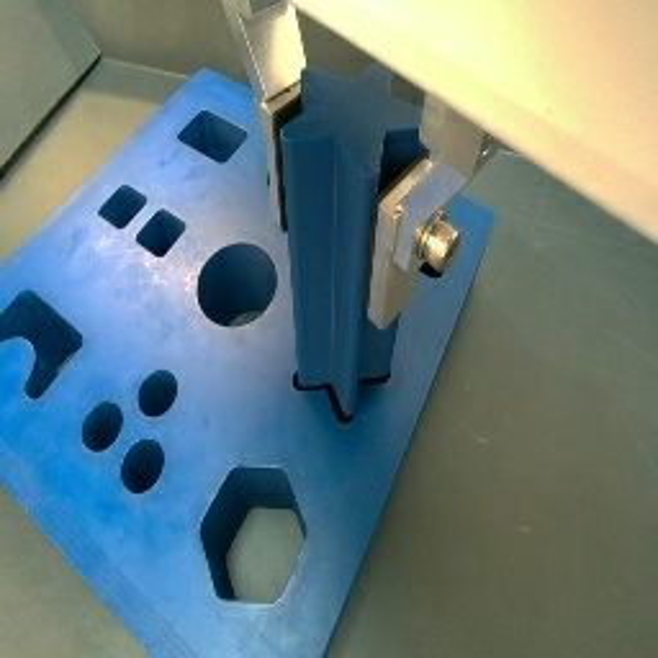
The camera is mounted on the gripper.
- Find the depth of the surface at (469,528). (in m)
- Approximately 0.21 meters.
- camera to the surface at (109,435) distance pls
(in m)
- 0.20 meters from the camera.
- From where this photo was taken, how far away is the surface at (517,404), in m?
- Approximately 0.24 meters.
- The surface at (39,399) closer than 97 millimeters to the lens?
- No.
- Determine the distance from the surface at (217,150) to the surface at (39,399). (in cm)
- The distance is about 17 centimeters.
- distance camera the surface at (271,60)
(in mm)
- Depth: 124 millimeters.
